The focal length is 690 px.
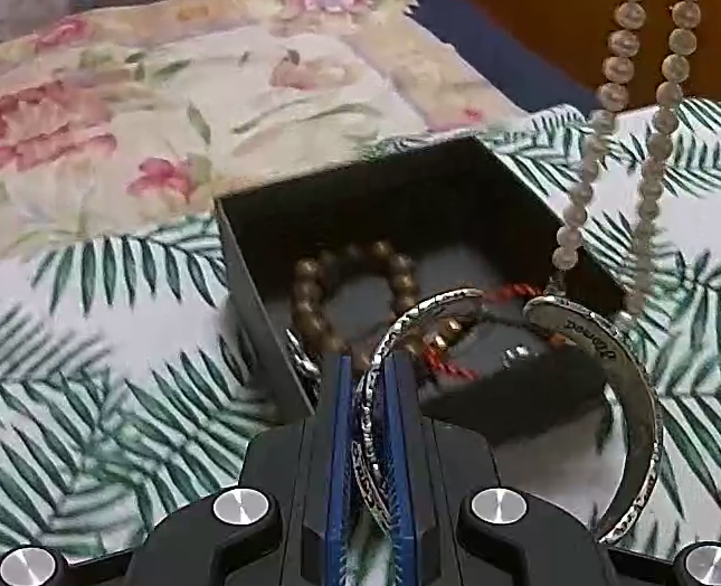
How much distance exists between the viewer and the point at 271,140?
94.5 cm

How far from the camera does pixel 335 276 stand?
0.322 meters

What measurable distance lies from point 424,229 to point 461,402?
0.131 m

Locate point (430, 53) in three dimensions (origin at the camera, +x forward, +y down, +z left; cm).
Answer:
(115.6, -42.0, -12.5)

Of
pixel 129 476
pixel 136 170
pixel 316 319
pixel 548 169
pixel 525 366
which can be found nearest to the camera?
pixel 525 366

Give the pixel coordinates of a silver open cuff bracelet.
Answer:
(633,425)

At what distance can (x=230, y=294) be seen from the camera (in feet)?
1.043

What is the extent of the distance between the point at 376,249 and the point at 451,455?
23.5cm

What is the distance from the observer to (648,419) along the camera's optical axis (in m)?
0.134

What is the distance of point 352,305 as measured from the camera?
1.045ft

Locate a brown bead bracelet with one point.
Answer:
[359, 274]

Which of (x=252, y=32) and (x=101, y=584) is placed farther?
(x=252, y=32)

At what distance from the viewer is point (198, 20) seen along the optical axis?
123.4 centimetres

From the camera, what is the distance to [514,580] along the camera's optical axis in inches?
2.94

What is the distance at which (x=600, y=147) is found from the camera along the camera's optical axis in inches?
7.18

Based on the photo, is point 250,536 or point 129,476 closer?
point 250,536

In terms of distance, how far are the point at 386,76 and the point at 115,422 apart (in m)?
0.925

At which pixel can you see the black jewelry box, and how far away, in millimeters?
(359,201), 313 millimeters

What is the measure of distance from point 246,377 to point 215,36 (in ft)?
3.489

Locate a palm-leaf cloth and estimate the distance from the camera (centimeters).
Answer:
(35, 447), 25.8 centimeters

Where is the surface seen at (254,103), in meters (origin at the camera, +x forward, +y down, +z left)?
(1.019, -0.288, 0.164)
